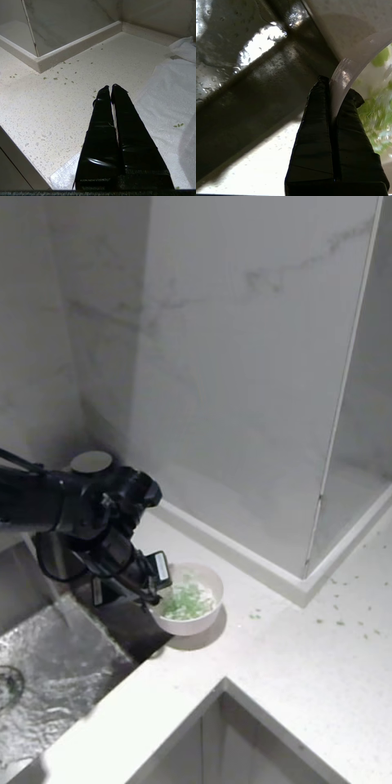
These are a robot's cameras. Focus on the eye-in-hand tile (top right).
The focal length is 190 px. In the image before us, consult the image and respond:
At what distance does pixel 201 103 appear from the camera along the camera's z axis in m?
0.377

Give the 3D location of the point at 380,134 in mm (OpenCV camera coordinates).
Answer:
(67, 28, 142)

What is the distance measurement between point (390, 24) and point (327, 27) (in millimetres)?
62

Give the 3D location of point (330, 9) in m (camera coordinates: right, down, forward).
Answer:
(0.029, -0.069, 0.148)

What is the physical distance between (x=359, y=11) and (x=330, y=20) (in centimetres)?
2.6

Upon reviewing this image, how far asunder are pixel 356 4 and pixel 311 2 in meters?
0.040

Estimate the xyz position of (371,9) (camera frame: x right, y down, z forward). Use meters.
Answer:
(0.065, -0.075, 0.156)

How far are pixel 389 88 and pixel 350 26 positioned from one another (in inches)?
2.53

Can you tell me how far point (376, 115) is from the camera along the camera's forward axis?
13.6 centimetres

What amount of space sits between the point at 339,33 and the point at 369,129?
0.273 ft

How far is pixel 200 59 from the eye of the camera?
0.346m

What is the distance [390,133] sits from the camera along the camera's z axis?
14.2cm

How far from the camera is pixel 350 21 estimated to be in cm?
15.6

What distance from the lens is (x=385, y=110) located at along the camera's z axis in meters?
0.135

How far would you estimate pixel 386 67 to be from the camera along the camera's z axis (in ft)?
0.405

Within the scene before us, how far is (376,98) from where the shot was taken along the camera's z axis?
0.433ft

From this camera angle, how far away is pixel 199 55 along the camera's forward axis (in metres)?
0.343
